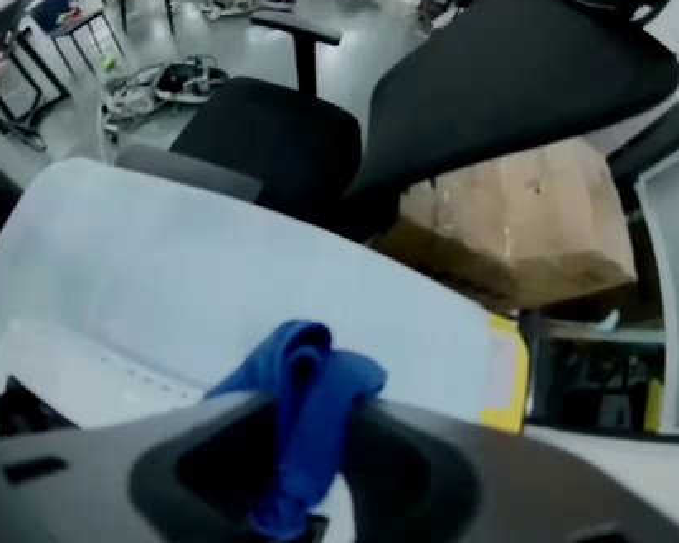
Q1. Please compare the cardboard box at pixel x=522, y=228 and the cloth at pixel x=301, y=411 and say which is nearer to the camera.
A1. The cloth.

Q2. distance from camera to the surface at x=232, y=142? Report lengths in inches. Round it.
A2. Around 22 inches.

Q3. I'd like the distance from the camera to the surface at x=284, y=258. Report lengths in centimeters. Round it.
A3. Around 22 centimeters.

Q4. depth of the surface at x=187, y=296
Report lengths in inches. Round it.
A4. Around 7 inches.

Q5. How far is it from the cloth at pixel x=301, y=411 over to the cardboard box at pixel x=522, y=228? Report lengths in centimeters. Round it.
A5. Around 79 centimeters.

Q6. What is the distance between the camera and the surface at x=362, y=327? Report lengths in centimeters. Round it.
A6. Around 22 centimeters.

